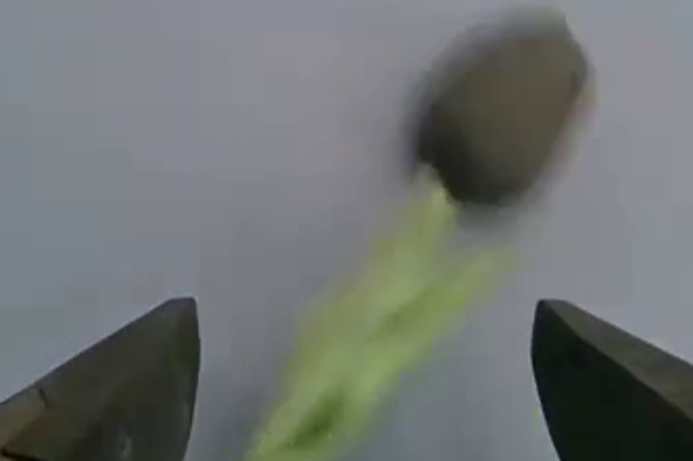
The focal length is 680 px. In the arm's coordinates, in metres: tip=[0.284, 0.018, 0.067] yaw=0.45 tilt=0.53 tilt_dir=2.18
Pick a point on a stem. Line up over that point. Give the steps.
Stem: pixel (330, 399)
Where the gripper would land: (372, 330)
Error right in the picture ≈ -0.010 m
Error up in the picture ≈ -0.015 m
Picture right, in the arm's axes = (cos(yaw), sin(yaw)) = (cos(0.45), sin(0.45)) = (0.900, 0.435)
Picture up, in the arm's axes = (-sin(yaw), cos(yaw)) = (-0.435, 0.900)
Move = error right × picture right + error up × picture up = -0.010 × (0.900, 0.435) + (-0.015) × (-0.435, 0.900) = (-0.002, -0.018) m
New position = tip + move = (0.284, 0.018) + (-0.002, -0.018) = (0.282, 0.000) m
Length of the move = √((-0.002)² + (-0.018)²) = 0.018 m
Lined up before moving (within 0.02 m)? 0.018 < 0.02, so yes
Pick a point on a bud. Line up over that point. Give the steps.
Bud: pixel (502, 105)
Where the gripper would land: (372, 330)
Error right in the picture ≈ 0.032 m
Error up in the picture ≈ 0.055 m
Picture right, in the arm's axes = (cos(yaw), sin(yaw)) = (cos(0.45), sin(0.45)) = (0.900, 0.435)
Picture up, in the arm's axes = (-sin(yaw), cos(yaw)) = (-0.435, 0.900)
Move = error right × picture right + error up × picture up = 0.032 × (0.900, 0.435) + 0.055 × (-0.435, 0.900) = (0.005, 0.063) m
New position = tip + move = (0.284, 0.018) + (0.005, 0.063) = (0.289, 0.081) m
Length of the move = √(0.005² + 0.063²) = 0.063 m
Lined up before moving (within 0.02 m)? 0.063 ≥ 0.02, so no
